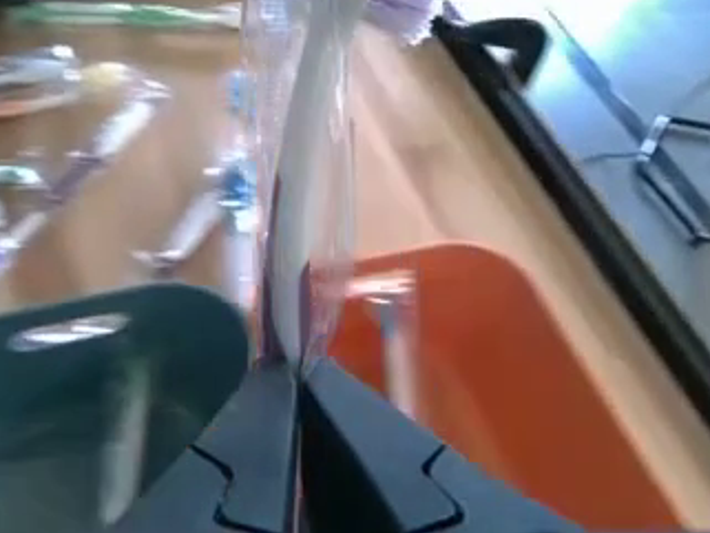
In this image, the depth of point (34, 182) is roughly 0.394 m.
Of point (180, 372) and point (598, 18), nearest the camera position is point (180, 372).
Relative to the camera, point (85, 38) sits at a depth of 0.482 m.
